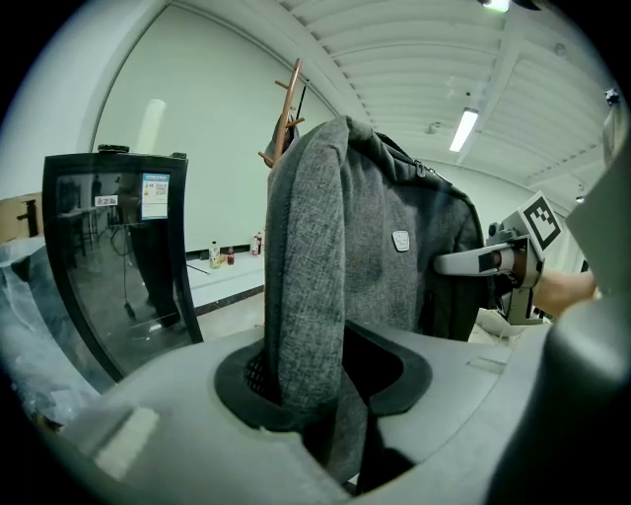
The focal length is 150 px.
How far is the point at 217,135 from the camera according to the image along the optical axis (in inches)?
34.77

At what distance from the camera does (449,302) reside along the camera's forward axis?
0.537ft

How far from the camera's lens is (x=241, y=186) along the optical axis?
4.002 ft

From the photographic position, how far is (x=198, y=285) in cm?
97.4

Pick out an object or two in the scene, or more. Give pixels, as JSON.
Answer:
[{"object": "coat rack", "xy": [287, 109]}]

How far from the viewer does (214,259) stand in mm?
1057

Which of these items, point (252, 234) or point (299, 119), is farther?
point (252, 234)

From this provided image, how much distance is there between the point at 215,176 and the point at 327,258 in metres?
1.40

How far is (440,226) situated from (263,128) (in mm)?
1671

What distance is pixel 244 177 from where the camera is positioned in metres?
1.21

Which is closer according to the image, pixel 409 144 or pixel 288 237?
pixel 288 237

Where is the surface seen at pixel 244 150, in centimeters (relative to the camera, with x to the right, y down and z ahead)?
(-65.6, -90.3, 110.9)

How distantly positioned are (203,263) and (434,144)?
3992 millimetres

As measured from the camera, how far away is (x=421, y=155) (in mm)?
2482

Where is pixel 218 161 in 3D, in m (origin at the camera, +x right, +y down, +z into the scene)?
(-0.809, -0.736, 0.980)

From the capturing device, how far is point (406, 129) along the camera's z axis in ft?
6.92

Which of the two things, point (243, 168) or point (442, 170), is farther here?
point (442, 170)

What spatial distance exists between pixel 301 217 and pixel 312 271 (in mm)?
28
